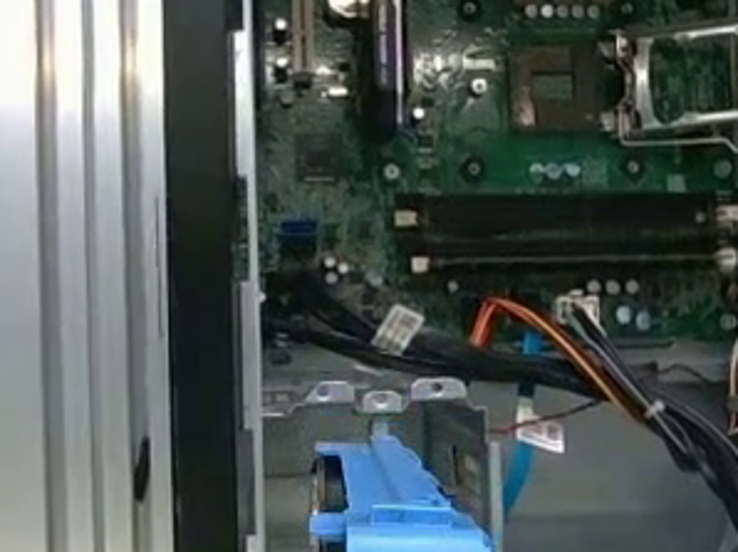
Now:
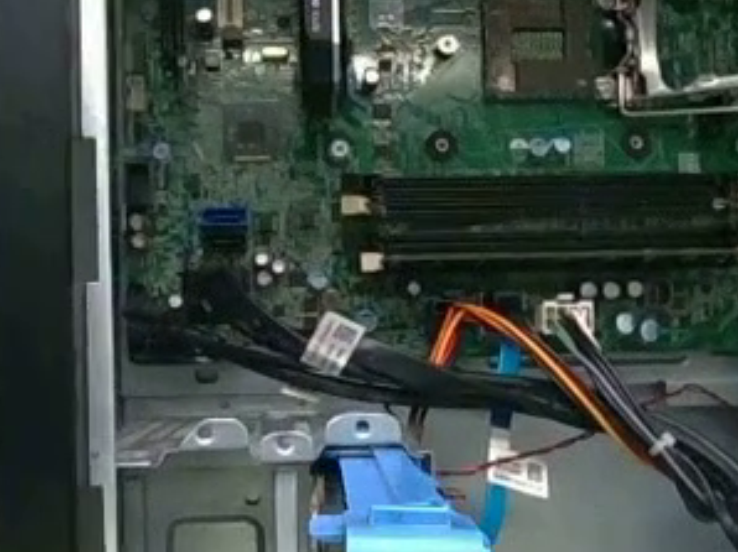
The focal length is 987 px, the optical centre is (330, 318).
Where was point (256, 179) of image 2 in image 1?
[323, 196]
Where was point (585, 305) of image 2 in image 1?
[592, 299]
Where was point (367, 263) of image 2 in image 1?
[417, 265]
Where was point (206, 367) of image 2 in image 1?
[283, 351]
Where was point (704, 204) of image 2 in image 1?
[688, 217]
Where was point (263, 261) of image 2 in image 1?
[330, 263]
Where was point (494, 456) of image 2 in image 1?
[521, 419]
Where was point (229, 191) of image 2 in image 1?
[300, 207]
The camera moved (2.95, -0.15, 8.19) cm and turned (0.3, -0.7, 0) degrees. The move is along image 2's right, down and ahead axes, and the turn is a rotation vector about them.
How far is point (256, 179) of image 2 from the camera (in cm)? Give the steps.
Match in image 1: (323, 196)
Lens distortion: small
Corrected for the turn = (323, 196) rotated by (-0.3, 0.7, 0) degrees = (335, 201)
Shift in x = 335 − 256 = 79 px
Pixels from centre = 335 − 330 = 5 px
Depth = (focal length × move right − pixels from centre × move ahead) ÷ shift = (987 × 2.95 − 5 × 8.19) ÷ 79 = (2911.65 − 40.95) ÷ 79 = 2870.7 ÷ 79 = 36.3 cm
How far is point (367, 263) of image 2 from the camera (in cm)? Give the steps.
Match in image 1: (417, 265)
Lens distortion: small
Corrected for the turn = (417, 265) rotated by (-0.3, 0.7, 0) degrees = (429, 270)
Shift in x = 429 − 367 = 62 px
Pixels from centre = 429 − 330 = 99 px
Depth = (focal length × move right − pixels from centre × move ahead) ÷ shift = (987 × 2.95 − 99 × 8.19) ÷ 62 = (2911.65 − 810.81) ÷ 62 = 2100.84 ÷ 62 = 33.9 cm
